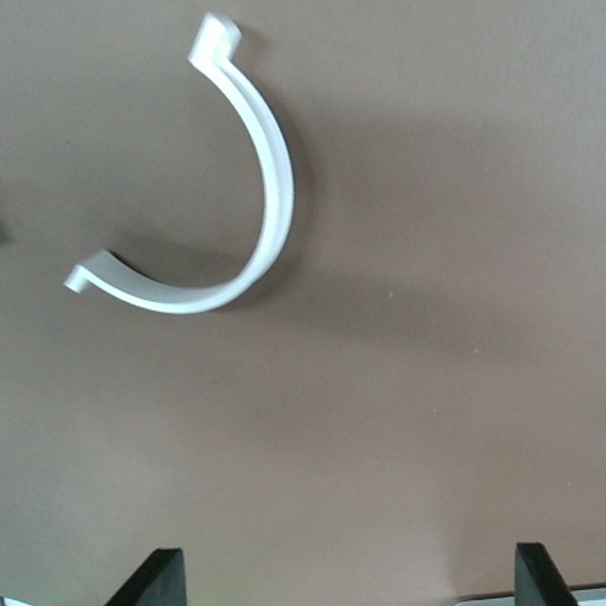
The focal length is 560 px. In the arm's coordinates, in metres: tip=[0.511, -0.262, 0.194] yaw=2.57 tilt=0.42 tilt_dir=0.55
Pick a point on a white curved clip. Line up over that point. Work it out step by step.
White curved clip: pixel (279, 196)
Spot straight below the gripper: (431, 304)
Error right in the image: about -0.083 m
Error up in the image: about 0.067 m
Image right, in the arm's axes = (cos(yaw), sin(yaw)) = (cos(2.57), sin(2.57)) = (-0.841, 0.541)
Image up, in the arm's axes = (-sin(yaw), cos(yaw)) = (-0.541, -0.841)
Move = error right * image right + error up * image up = -0.083 * (-0.841, 0.541) + 0.067 * (-0.541, -0.841) = (0.034, -0.101) m
Target = tip + move = (0.511, -0.262) + (0.034, -0.101) = (0.545, -0.363) m
Distance to move = sqrt(0.034^2 + (-0.101)^2) = 0.107 m
Already lined up (within 0.02 m)? 0.107 >= 0.02, so no
